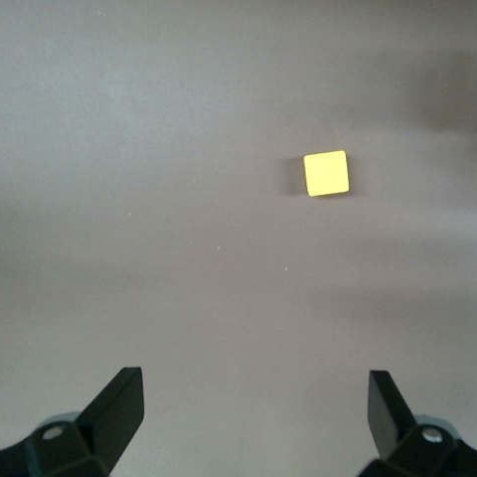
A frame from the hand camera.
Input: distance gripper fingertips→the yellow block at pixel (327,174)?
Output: About 34.2 centimetres.
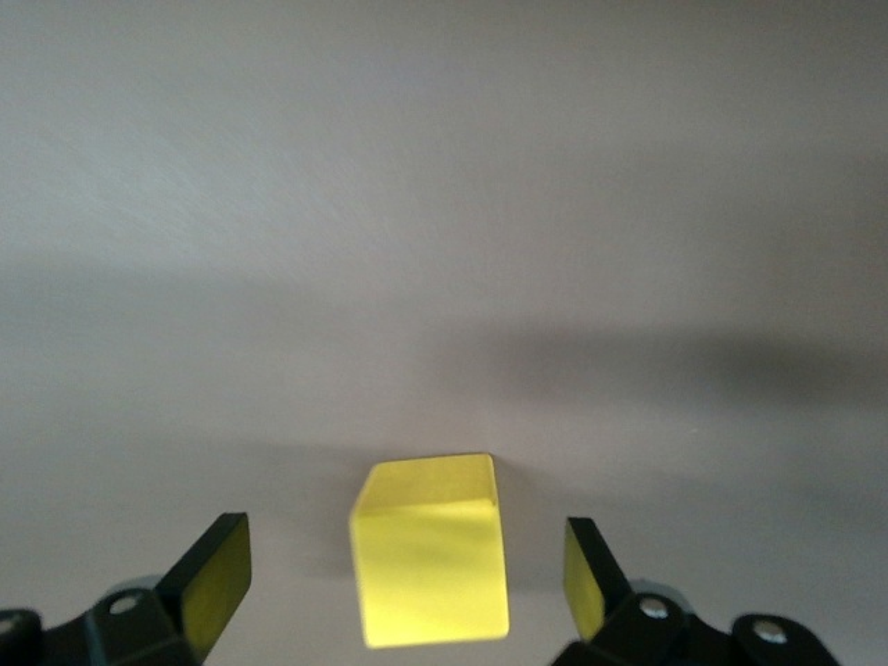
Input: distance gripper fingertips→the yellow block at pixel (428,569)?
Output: About 2.7 centimetres.
